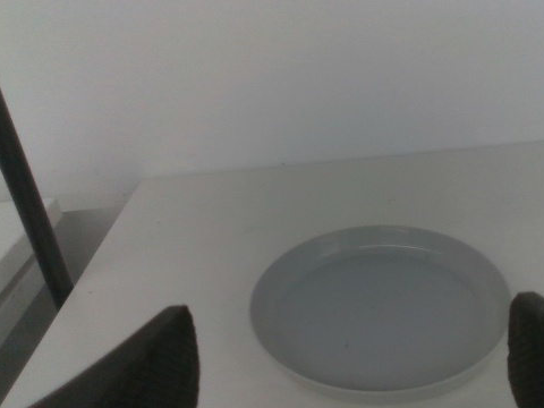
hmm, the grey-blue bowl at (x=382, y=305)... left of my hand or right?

right

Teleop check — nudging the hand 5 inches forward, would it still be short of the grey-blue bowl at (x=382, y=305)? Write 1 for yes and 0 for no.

1

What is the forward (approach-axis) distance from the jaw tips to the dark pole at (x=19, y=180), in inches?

roughly 11.0 inches

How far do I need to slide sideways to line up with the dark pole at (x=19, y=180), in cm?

25.1 centimetres left

